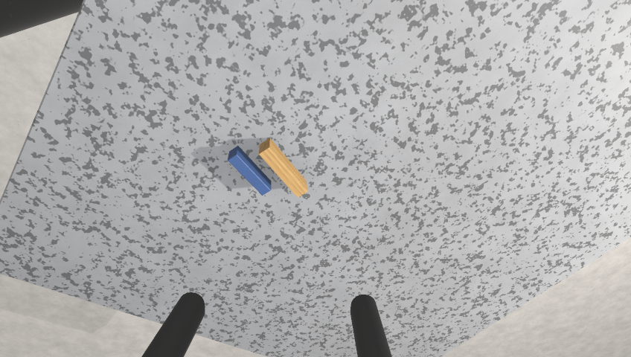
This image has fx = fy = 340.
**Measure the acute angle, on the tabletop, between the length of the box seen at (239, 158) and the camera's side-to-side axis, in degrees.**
57°

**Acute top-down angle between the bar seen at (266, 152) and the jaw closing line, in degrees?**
56°

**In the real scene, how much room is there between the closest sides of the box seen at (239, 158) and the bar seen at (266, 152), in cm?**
1.9 cm

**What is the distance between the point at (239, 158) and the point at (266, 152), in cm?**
3.0 cm

